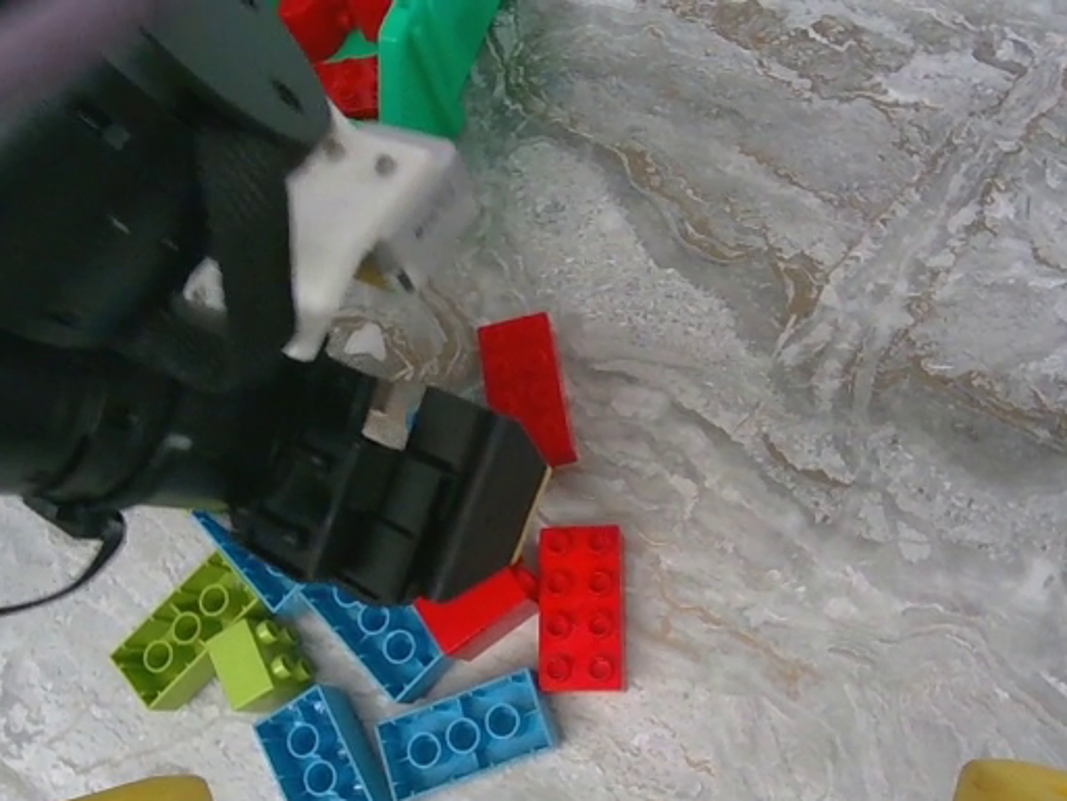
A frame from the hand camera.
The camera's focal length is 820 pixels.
In the real world, how wide is the small blue brick near (491, 727)? (Unit: cm) Tell me briefly. In reality, the small blue brick near (491, 727) is 3.0cm wide.
Estimate the red rectangular plastic brick near (579, 556)'s real width, not how big it looks in the image. (Unit: cm) Tell me briefly. The real width of the red rectangular plastic brick near (579, 556) is roughly 3.2cm.
Depth of the light blue brick near (389, 639) from the viewer? (Unit: cm) Tell me briefly. The light blue brick near (389, 639) has a depth from the camera of 31.8cm.
how long is the thing, the small blue brick near (491, 727)
(Unit: cm) Tell me briefly. At its longest, the small blue brick near (491, 727) measures roughly 6.7cm.
